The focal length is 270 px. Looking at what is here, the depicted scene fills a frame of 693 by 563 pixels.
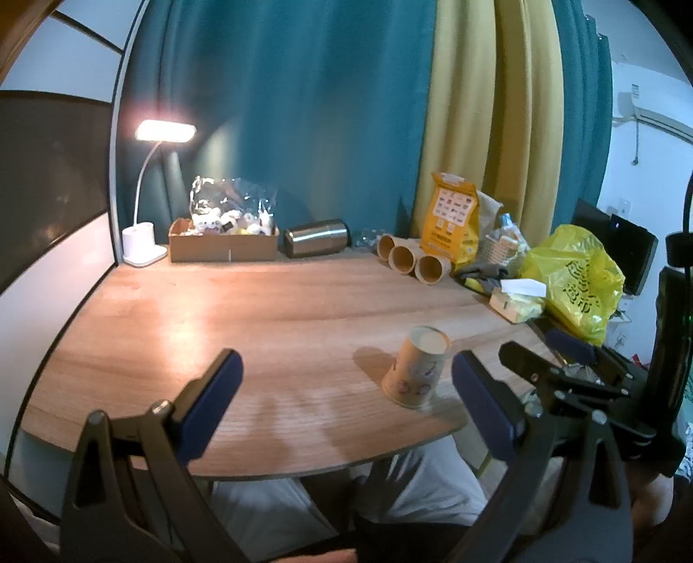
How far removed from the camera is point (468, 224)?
0.615 m

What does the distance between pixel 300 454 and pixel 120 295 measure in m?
0.422

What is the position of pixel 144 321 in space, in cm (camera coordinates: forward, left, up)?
(32.3, 31.3, -6.3)

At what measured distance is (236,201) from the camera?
0.569 m

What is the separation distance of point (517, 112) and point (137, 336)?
111.3cm

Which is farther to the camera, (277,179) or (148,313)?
(277,179)

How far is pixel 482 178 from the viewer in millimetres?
783

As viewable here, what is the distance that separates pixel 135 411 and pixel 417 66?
0.952 m

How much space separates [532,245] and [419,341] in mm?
868

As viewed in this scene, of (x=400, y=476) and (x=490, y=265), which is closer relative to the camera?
(x=400, y=476)

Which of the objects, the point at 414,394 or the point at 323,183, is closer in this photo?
the point at 414,394

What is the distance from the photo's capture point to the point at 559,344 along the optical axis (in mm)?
179

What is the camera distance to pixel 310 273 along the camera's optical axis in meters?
0.574

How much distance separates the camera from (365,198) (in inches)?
28.86

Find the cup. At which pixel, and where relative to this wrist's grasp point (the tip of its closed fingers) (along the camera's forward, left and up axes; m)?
[415,368], offset (0.140, -0.077, -0.060)

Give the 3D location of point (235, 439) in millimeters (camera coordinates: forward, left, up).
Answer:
(211, 107, -155)

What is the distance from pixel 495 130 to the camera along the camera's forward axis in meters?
0.704

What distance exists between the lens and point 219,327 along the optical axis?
358 millimetres
